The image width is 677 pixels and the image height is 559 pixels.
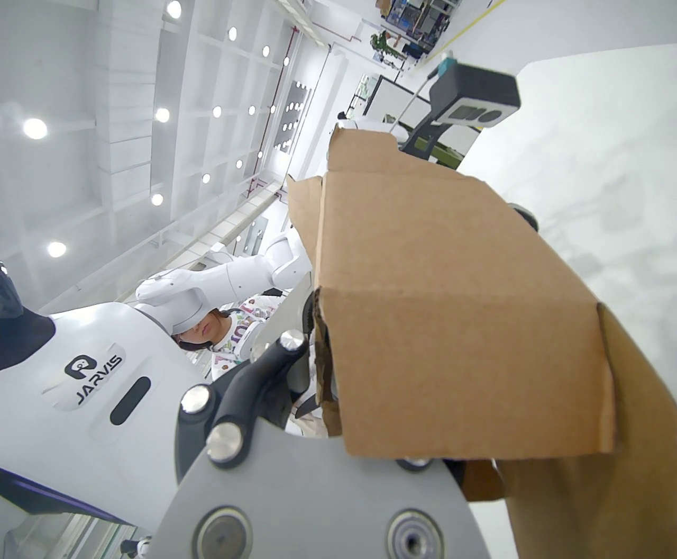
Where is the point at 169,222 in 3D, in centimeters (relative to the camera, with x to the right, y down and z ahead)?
(-328.4, -83.5, 490.4)

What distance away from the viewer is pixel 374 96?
1.349 meters

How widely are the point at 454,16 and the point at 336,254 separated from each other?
13.651 ft

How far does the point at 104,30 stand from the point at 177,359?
14.665 feet

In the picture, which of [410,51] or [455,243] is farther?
[410,51]

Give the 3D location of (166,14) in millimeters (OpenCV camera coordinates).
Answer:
(-2238, -3325, 3038)

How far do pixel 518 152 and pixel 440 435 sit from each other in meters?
0.462

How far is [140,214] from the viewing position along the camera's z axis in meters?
4.438

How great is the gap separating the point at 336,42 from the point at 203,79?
249.8 centimetres

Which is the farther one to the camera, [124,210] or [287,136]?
[287,136]

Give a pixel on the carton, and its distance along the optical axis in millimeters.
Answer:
(449,329), 63 millimeters

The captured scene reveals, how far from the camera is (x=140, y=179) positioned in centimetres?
419.6

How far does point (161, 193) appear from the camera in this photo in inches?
181.96

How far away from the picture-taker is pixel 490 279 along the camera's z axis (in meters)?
0.071

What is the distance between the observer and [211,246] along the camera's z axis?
18.233 feet

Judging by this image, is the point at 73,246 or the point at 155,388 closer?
the point at 155,388

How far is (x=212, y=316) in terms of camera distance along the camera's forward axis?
2.857 feet

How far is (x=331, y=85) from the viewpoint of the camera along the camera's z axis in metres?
4.886
